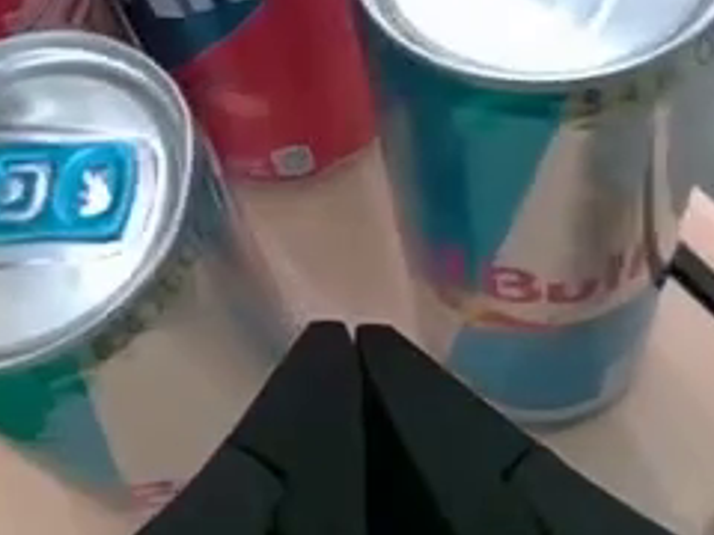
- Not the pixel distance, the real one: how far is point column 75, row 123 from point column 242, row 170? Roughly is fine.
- Estimated: 0.14 m.
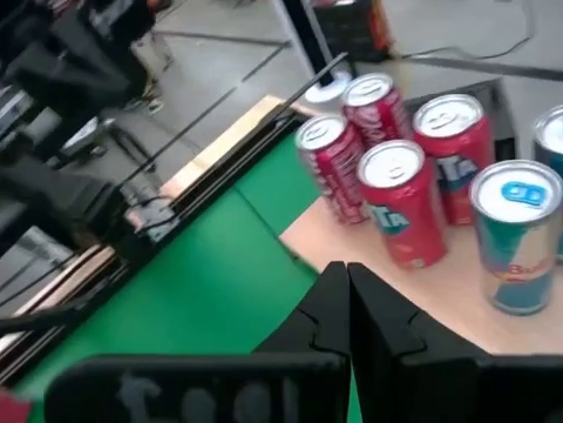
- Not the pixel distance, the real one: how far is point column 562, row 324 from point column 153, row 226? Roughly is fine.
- Estimated: 0.60 m.
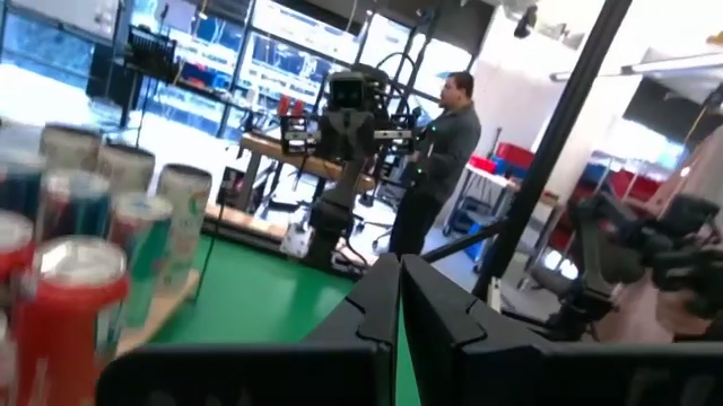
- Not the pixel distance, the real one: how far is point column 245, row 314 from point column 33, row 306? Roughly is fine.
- Estimated: 0.34 m.
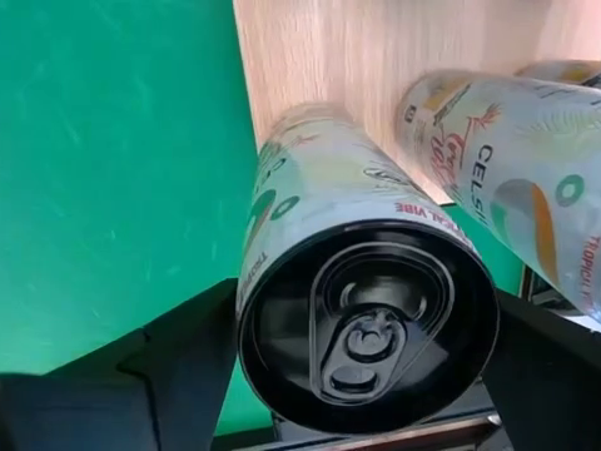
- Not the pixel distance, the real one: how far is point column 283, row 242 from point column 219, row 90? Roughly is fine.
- Estimated: 0.20 m.
